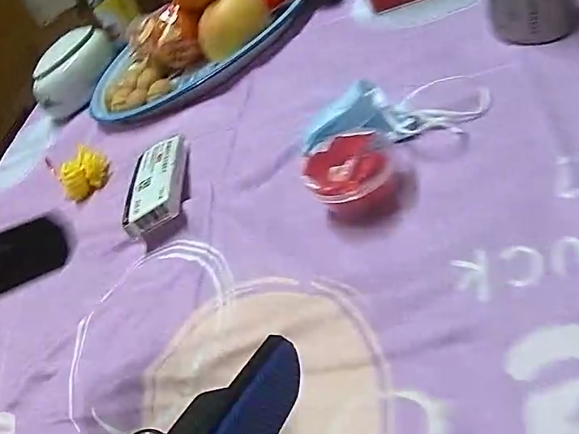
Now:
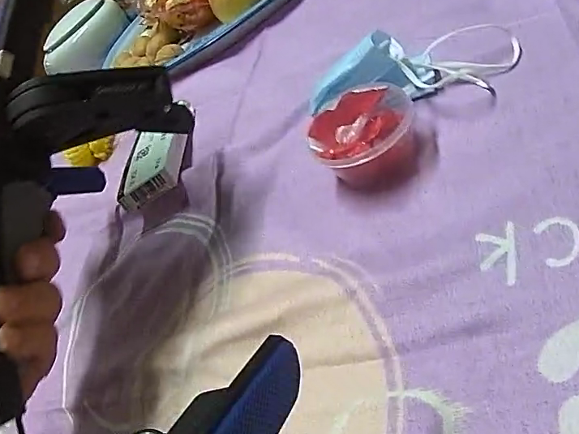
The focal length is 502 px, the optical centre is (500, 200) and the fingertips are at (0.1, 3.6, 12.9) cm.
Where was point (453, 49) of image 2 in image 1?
[430, 97]
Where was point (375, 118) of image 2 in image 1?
[363, 159]
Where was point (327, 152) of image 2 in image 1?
[321, 188]
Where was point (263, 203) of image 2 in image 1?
[260, 232]
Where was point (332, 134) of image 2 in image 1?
[325, 173]
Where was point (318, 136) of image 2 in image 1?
[312, 175]
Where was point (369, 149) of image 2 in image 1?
[359, 187]
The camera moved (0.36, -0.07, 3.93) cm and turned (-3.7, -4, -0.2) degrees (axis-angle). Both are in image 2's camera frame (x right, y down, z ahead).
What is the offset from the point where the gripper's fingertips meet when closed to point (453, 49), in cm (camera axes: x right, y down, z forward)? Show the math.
Same point in image 1: (430, 97)
Lens distortion: too large to triangulate
Depth by eye ~ 30.8 cm
Right of the camera ~ -3.0 cm
Down from the camera ~ -9.6 cm
Offset = (right, down, depth) - fingertips = (-3.0, -9.6, 30.8) - (0.1, 3.6, 12.9) = (-3.1, -13.2, 17.9) cm
Is that point where the fingertips would close? no
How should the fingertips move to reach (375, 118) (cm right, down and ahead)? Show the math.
Same point in image 1: (363, 159)
Lens distortion: small
With the camera's turn undone = (363, 159) rotated by (3.7, 4, 0.2) degrees = (399, 127)
Shift in x = 399 - 375 = 24 px
Pixels from centre = 399 - 500 = -101 px
Depth = (focal length * move right - pixels from centre * move ahead) / shift = (502 * 0.36 - (-101) * 3.93) / 24 = (180.72 - (-396.93)) / 24 = 577.65 / 24 = 24.1 cm
Right of the camera ~ -6.2 cm
Down from the camera ~ -4.1 cm
Offset = (right, down, depth) - fingertips = (-6.2, -4.1, 24.1) - (0.1, 3.6, 12.9) = (-6.3, -7.7, 11.2) cm
Is that point where the fingertips would close? no
